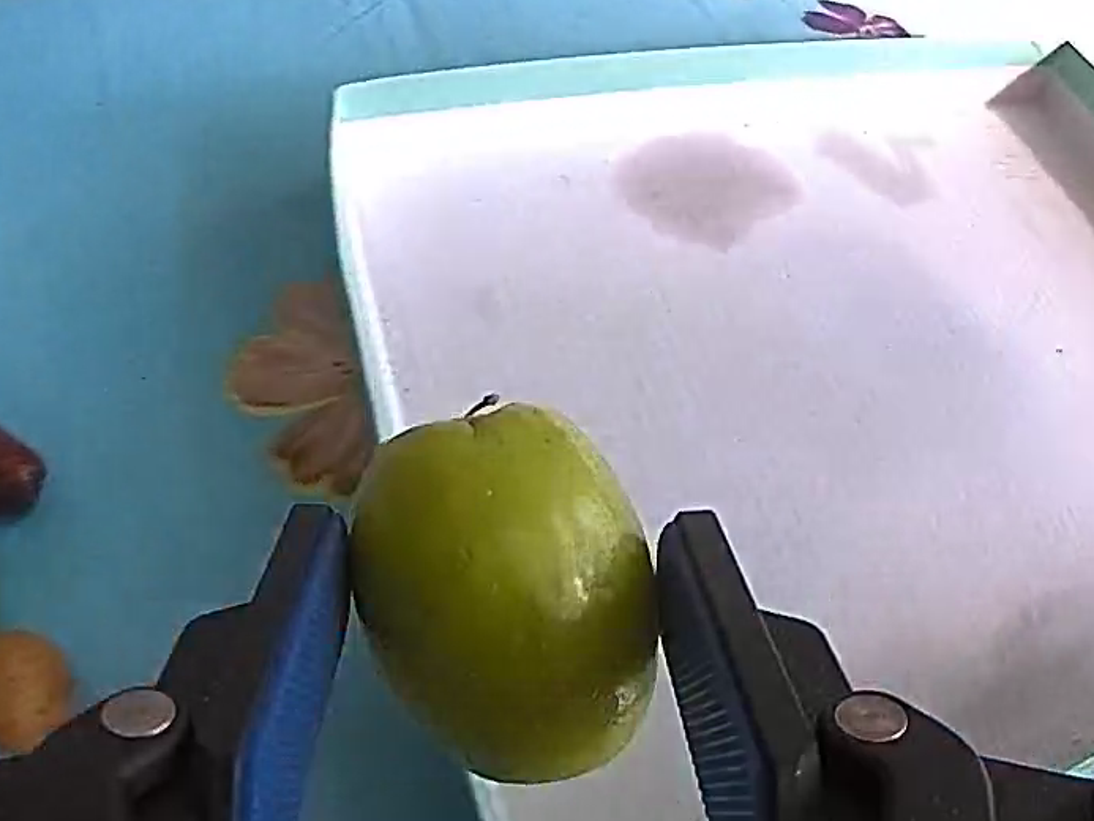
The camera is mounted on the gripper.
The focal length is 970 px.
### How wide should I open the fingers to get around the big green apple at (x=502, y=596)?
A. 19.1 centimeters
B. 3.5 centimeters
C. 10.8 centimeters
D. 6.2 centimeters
B. 3.5 centimeters

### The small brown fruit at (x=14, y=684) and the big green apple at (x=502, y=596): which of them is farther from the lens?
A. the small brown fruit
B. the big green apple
A. the small brown fruit

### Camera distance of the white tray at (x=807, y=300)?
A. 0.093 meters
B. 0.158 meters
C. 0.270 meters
C. 0.270 meters

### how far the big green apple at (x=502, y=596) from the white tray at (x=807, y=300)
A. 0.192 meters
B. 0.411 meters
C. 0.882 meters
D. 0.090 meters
A. 0.192 meters

